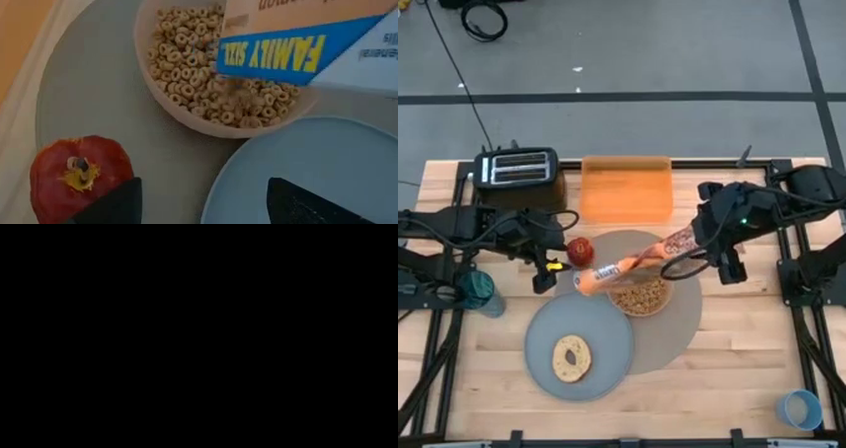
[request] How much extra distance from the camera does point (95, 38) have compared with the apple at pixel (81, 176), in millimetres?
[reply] 138 millimeters
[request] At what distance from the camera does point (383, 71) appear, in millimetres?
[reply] 108 millimeters
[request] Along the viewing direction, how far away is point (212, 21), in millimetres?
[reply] 316 millimeters
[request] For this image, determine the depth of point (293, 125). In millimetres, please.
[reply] 318 millimeters
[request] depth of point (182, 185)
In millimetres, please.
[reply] 284 millimeters
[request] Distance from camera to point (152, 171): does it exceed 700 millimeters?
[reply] No
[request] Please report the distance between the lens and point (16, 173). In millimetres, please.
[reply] 262 millimeters
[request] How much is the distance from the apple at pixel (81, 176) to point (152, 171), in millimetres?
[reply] 98 millimeters
